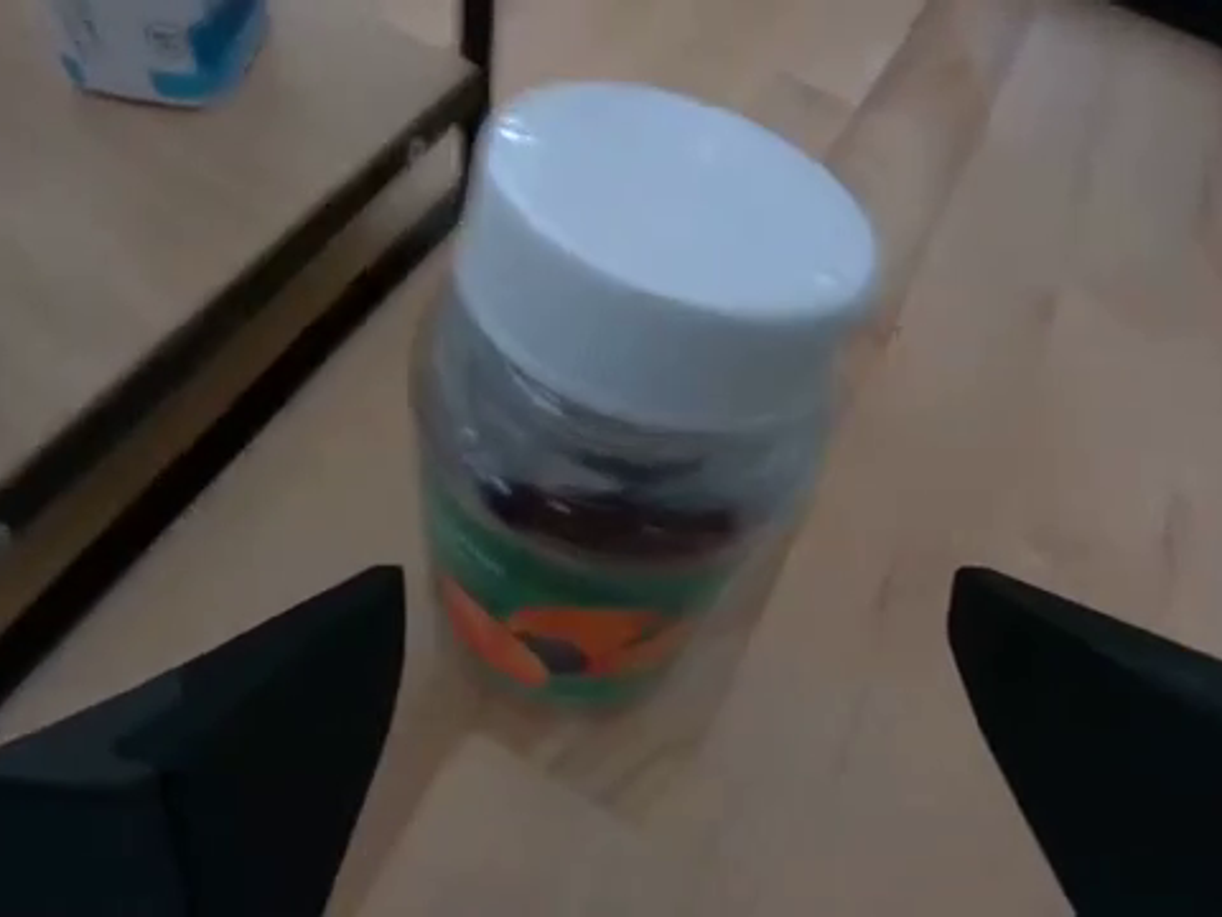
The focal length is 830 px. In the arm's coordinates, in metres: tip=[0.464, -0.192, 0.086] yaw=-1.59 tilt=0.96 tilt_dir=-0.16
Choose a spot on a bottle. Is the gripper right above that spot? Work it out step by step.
Bottle: at (637, 408)
Spot straight below the gripper: (587, 769)
Offset right in the image ≈ -0.012 m, ignoring height (the point only appears right of the landing spot because of the viewpoint)
Offset up in the image ≈ 0.015 m
Image right, in the arm's axes = (cos(yaw), sin(yaw)) = (cos(-1.59), sin(-1.59)) = (-0.019, -1.000)
Image up, in the arm's axes = (-sin(yaw), cos(yaw)) = (1.000, -0.019)
Move = offset right × image right + offset up × image up = -0.012 × (-0.019, -1.000) + 0.015 × (1.000, -0.019) = (0.015, 0.012) m
Goal = tip + move = (0.464, -0.192) + (0.015, 0.012) = (0.479, -0.180) m
Length of the move = √(0.015² + 0.012²) = 0.019 m
Lined up (within 0.02 m)? 0.019 < 0.02, so yes
